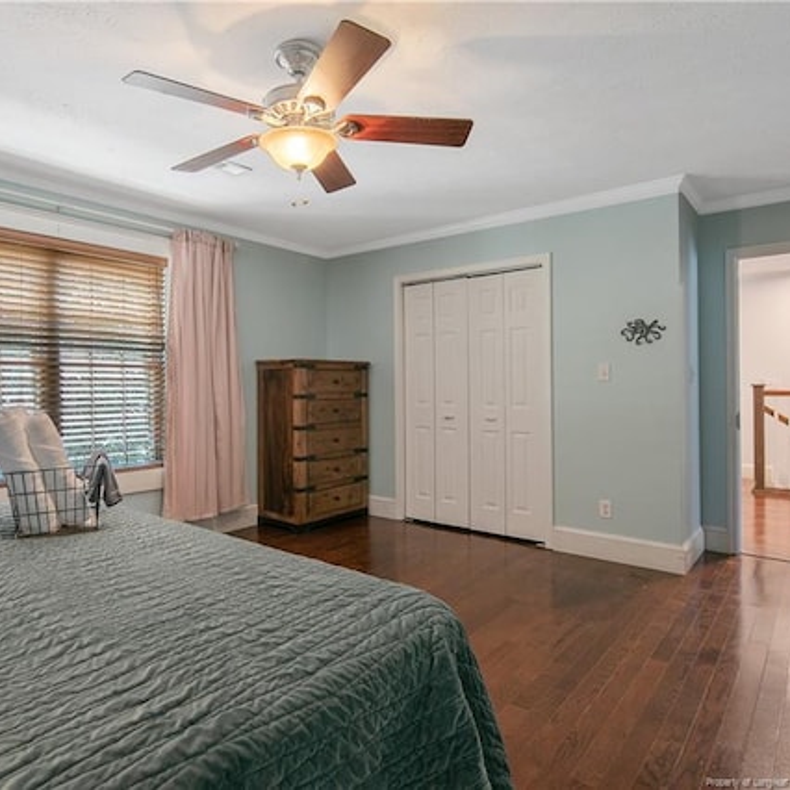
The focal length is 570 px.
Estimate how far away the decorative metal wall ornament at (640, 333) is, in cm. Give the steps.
Edges: (620, 331), (664, 333)
Real size ≈ 27.6 cm
Size in pixels = √((664 − 620)² + (333 − 331)²) = 44 px
Distance from the camera = focal length × real size / size in pixels = 570 × 27.6 / 44 = 357.5 cm
